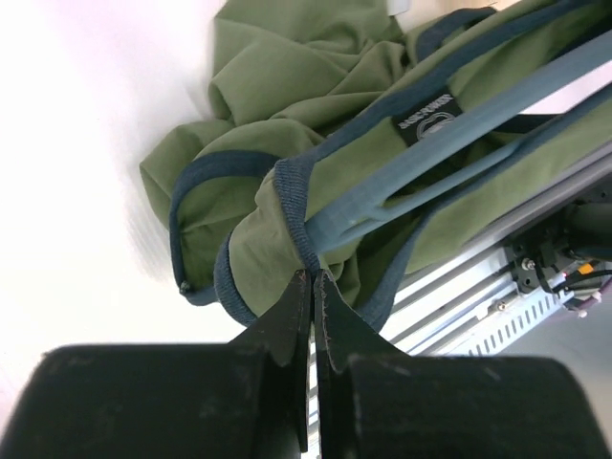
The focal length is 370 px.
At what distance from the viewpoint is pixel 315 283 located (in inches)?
4.99

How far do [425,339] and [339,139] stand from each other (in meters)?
0.248

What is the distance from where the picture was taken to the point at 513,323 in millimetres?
411

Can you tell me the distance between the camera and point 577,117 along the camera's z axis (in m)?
0.196

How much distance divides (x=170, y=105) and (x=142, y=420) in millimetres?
267

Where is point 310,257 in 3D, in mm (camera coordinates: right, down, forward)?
(0, 11, 146)

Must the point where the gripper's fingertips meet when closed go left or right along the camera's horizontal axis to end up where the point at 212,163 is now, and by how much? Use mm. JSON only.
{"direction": "left", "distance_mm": 60}

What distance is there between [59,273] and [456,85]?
275 mm

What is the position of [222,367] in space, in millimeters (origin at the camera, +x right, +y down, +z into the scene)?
(-8, 12, 33)

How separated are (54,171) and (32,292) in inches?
3.20

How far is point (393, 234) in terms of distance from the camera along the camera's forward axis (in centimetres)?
26.6

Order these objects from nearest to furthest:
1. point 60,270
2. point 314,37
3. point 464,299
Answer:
1. point 60,270
2. point 314,37
3. point 464,299

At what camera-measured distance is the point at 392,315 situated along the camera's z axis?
1.159 feet

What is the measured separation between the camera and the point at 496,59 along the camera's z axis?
196 mm

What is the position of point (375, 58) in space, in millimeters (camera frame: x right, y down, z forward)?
(45, -120, 261)

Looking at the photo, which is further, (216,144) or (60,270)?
(60,270)

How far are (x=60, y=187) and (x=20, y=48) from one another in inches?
3.40

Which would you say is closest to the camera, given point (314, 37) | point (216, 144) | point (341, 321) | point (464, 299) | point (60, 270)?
point (341, 321)

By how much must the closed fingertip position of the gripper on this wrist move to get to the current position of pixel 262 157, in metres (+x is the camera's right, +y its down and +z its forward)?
(-0.030, -0.063, 0.078)

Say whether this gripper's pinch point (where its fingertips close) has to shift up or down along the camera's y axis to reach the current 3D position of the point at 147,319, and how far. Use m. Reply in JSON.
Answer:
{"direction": "down", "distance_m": 0.047}

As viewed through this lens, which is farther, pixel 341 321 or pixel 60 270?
pixel 60 270

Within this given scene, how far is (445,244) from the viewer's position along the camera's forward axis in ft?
0.819

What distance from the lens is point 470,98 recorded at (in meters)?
0.203

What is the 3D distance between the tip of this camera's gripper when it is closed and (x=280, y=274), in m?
0.018

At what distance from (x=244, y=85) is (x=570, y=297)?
44.5cm

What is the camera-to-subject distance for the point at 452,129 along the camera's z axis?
13.9 cm
